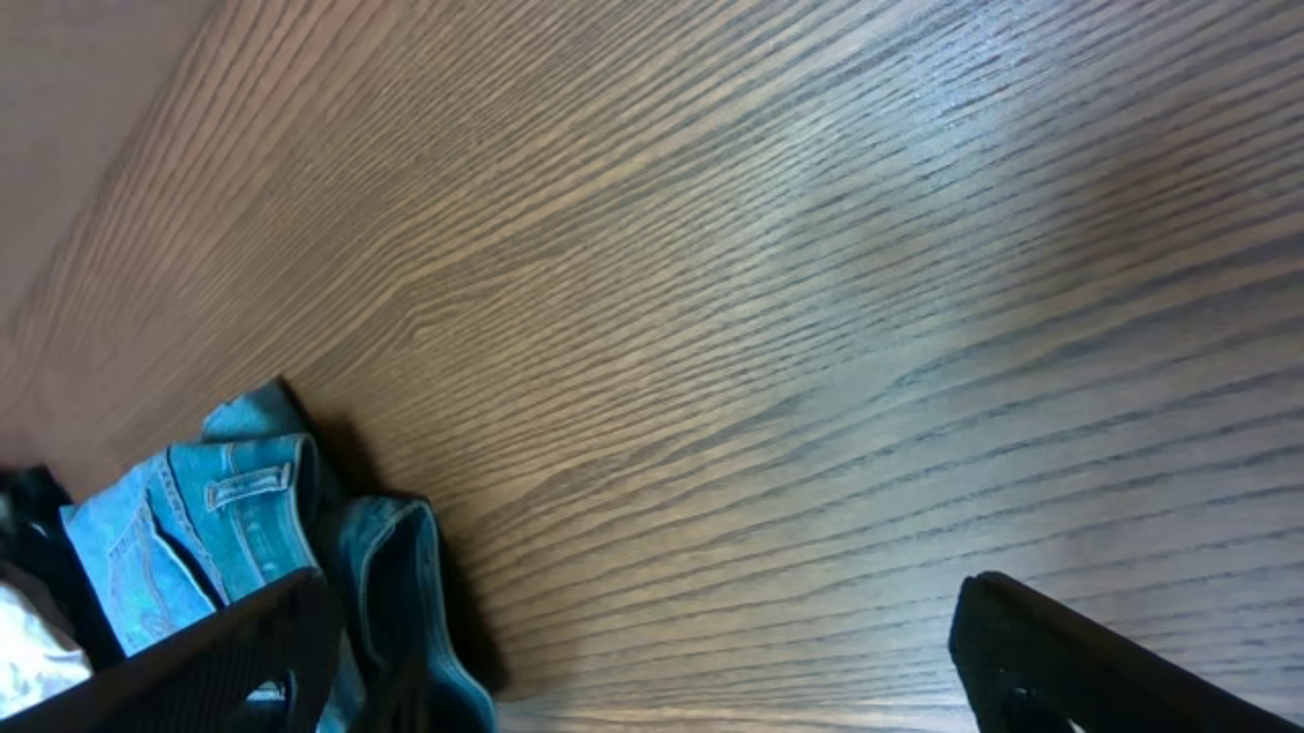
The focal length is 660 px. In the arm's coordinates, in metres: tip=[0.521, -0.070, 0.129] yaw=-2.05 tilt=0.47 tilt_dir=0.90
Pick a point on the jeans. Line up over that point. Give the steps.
Jeans: pixel (229, 512)
Going straight down, the gripper lands at: (840, 346)
Offset right in the image: about -0.270 m
Offset up in the image: about -0.111 m
Image right, in the arm's axes = (cos(yaw), sin(yaw)) = (cos(-2.05), sin(-2.05)) = (-0.461, -0.887)
Image up, in the arm's axes = (-sin(yaw), cos(yaw)) = (0.887, -0.461)
Move = offset right * image right + offset up * image up = -0.270 * (-0.461, -0.887) + (-0.111) * (0.887, -0.461) = (0.026, 0.291) m
Goal = tip + move = (0.521, -0.070) + (0.026, 0.291) = (0.547, 0.221) m
Distance to move = sqrt(0.026^2 + 0.291^2) = 0.292 m
Already lined up (within 0.02 m)? 0.292 >= 0.02, so no
